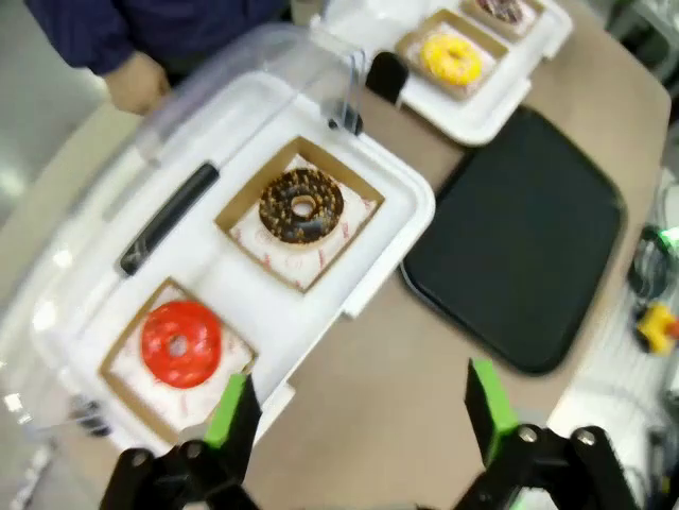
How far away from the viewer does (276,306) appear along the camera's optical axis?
1.343 feet

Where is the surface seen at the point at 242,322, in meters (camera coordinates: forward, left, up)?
(0.402, 0.114, -0.051)

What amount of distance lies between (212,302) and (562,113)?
1.932ft

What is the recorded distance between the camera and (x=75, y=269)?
228 millimetres

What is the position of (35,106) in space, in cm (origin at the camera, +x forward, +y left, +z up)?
(135.0, 159.2, 85.9)

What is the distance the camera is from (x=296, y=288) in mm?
401

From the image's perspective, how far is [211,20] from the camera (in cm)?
40.8

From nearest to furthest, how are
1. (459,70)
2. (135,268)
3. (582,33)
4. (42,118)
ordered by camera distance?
(135,268)
(459,70)
(582,33)
(42,118)

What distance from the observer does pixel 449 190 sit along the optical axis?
1.510ft

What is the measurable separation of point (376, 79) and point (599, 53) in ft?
1.78

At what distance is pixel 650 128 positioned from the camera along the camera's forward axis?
549 millimetres

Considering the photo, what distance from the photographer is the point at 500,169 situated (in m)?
0.48

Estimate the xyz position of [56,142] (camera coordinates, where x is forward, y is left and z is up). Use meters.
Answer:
(1.308, 1.313, 0.597)

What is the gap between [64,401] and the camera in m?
0.31

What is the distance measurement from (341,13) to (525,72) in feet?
0.98

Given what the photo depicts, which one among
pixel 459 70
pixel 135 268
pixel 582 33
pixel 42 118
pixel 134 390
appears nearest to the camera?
pixel 135 268

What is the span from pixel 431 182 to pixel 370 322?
19.1 cm

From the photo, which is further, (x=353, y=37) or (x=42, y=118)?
(x=42, y=118)

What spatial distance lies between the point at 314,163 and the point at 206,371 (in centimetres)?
26.2

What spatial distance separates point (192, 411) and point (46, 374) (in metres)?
0.19

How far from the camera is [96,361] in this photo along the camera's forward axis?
37.1cm

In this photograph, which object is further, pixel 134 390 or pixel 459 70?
pixel 459 70
